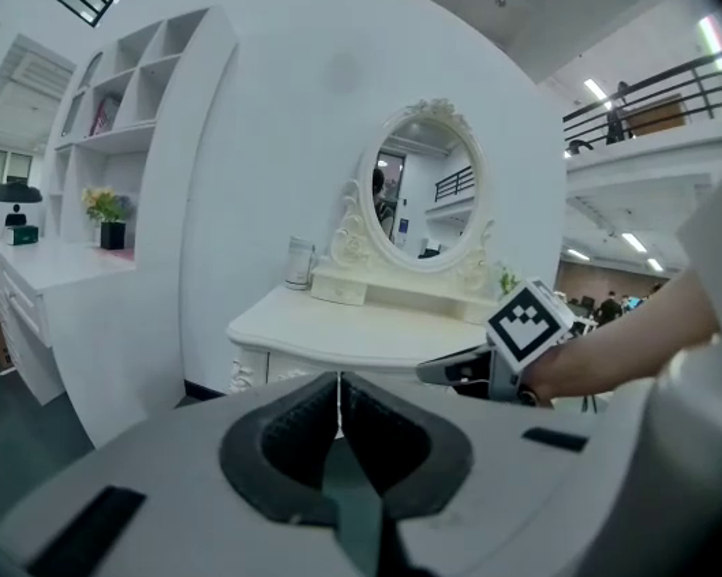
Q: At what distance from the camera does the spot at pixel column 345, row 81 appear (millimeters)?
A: 605 millimeters.
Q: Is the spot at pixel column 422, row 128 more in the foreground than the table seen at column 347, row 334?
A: No.
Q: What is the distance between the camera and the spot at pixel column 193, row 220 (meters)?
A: 0.676 meters.
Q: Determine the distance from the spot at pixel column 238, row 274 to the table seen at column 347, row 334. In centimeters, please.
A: 58.6 centimeters.
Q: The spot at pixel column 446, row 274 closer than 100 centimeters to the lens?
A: Yes.
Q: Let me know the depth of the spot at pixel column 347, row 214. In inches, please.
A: 27.8 inches.
